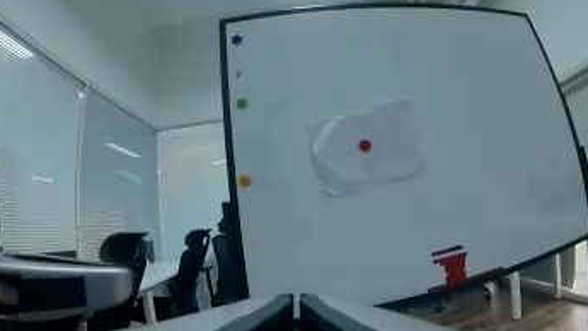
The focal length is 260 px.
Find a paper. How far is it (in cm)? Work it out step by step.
Location: (380, 161)
Opposite edges: (357, 114), (377, 186)
Apparent size = √((377 - 357)² + (186 - 114)²) = 75 px
Real size ≈ 19.9 cm
Depth = focal length · real size / apparent size = 260 · 19.9 / 75 = 69.0 cm
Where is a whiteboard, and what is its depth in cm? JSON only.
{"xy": [478, 193], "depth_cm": 62.8}
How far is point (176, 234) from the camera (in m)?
2.928
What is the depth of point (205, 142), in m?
3.134
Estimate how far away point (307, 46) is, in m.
0.716
